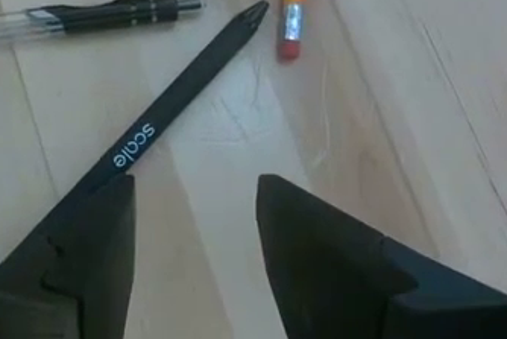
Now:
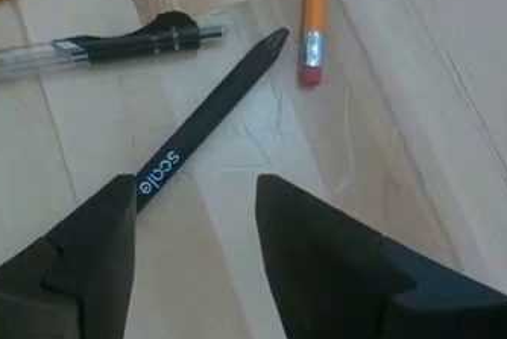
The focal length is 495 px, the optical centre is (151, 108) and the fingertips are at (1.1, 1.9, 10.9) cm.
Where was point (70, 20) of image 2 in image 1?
out of view
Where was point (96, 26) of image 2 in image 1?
out of view
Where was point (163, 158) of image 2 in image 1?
[138, 131]
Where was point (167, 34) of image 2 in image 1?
[145, 4]
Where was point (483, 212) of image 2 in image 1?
[456, 188]
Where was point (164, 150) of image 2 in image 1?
[139, 123]
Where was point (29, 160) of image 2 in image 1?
[1, 132]
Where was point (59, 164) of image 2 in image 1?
[33, 137]
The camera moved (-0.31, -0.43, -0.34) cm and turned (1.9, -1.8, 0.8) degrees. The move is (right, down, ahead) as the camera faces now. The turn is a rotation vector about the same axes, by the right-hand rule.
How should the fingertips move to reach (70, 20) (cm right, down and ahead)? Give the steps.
Match in image 1: out of view, so can't triangulate
Depth by eye ≈ 19.2 cm
Right of the camera = (x - centre x) * depth / focal length = (70 - 151) * 19.2 / 495 = -3.1 cm
Down from the camera = (y - centre y) * depth / focal length = (20 - 108) * 19.2 / 495 = -3.4 cm
From the fingertips = (right, down, depth) - fingertips = (-3.1, -3.4, 19.2) - (1.1, 1.9, 10.9) = (-4.2, -5.3, 8.3) cm
Between the fingers? no
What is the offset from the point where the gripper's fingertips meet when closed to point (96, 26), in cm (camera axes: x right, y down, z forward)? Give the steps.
Match in image 1: out of view, so can't triangulate
Depth by eye ≈ 19.1 cm
Right of the camera = (x - centre x) * depth / focal length = (96 - 151) * 19.1 / 495 = -2.1 cm
Down from the camera = (y - centre y) * depth / focal length = (26 - 108) * 19.1 / 495 = -3.2 cm
From the fingertips = (right, down, depth) - fingertips = (-2.1, -3.2, 19.1) - (1.1, 1.9, 10.9) = (-3.2, -5.1, 8.2) cm
Between the fingers? no
